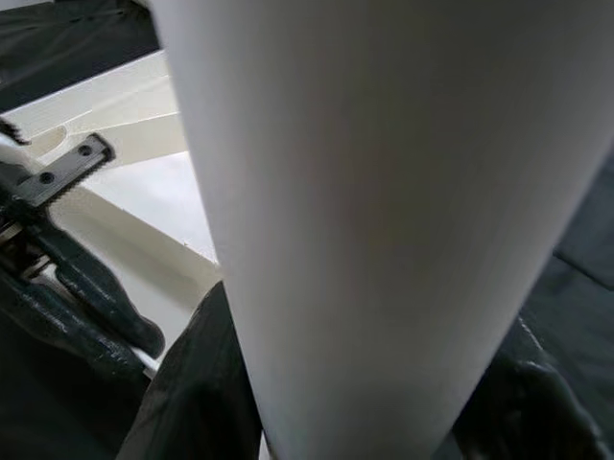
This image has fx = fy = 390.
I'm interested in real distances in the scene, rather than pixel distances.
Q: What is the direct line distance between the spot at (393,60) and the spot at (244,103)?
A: 1.7 centimeters
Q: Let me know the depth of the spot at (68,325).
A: 14.9 centimeters
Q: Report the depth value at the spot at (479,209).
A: 4.6 centimeters
